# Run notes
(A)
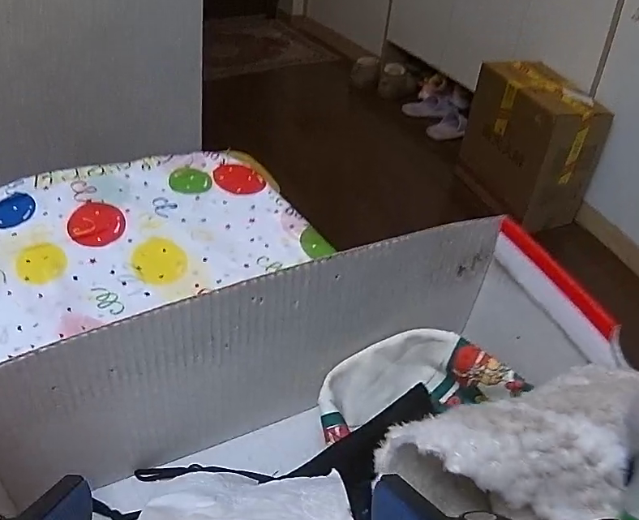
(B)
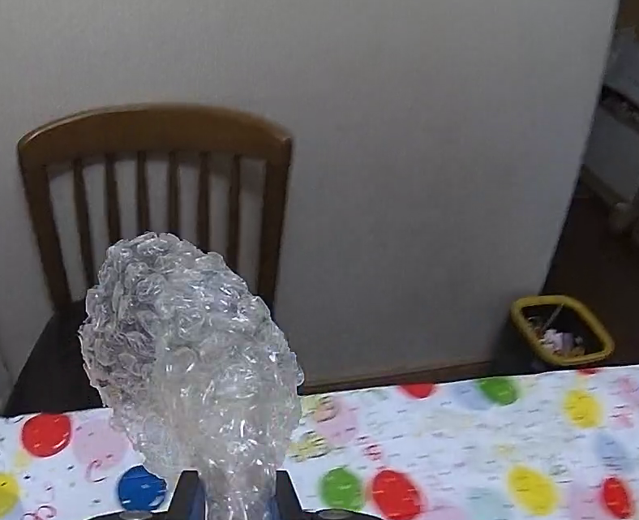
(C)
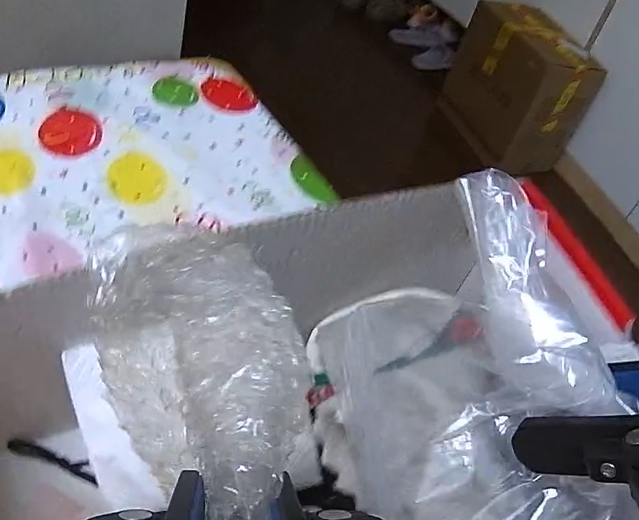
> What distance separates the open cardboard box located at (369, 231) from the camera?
26 centimeters.
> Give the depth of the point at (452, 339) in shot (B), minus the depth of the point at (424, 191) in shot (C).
126 centimeters.
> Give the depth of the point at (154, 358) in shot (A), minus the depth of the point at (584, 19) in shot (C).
-143 centimeters.
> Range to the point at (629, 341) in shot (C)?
25 centimeters.
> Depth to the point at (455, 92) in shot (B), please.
113 centimeters.
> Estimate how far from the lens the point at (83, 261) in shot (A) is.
40 centimeters.
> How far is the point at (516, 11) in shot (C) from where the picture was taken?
170 centimeters.
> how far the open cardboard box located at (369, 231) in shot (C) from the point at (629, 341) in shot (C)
13 centimeters.
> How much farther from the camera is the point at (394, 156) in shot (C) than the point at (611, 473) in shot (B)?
129 centimeters.
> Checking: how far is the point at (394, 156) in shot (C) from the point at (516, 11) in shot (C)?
62 centimeters.
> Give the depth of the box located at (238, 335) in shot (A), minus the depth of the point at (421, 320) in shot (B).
-118 centimeters.
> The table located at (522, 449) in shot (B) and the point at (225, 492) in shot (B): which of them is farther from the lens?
The table located at (522, 449) in shot (B).
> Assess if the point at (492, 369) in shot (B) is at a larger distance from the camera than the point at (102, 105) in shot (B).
Yes.
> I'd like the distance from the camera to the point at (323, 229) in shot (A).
173 centimeters.
